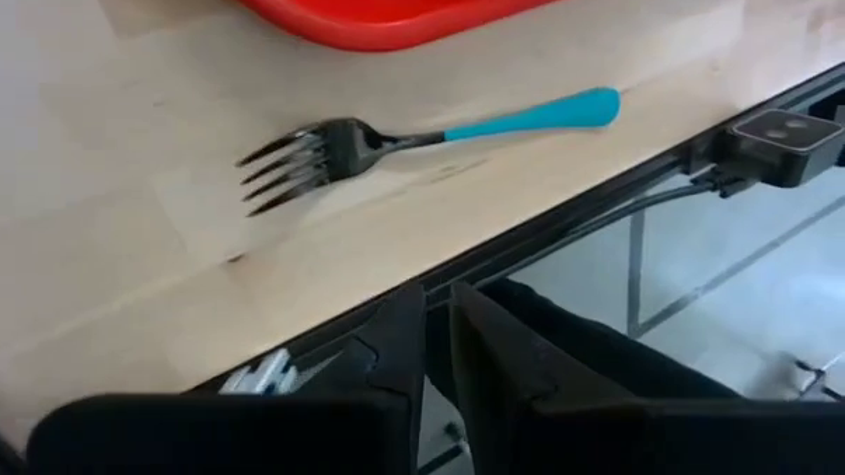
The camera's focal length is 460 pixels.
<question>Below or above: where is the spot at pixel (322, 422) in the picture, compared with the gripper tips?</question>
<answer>Below.</answer>
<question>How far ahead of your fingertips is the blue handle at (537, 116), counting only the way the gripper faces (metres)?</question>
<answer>0.135 metres.</answer>
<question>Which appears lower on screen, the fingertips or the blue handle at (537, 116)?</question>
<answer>The fingertips.</answer>
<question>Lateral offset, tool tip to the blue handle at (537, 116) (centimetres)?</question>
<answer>5.8 centimetres right.</answer>
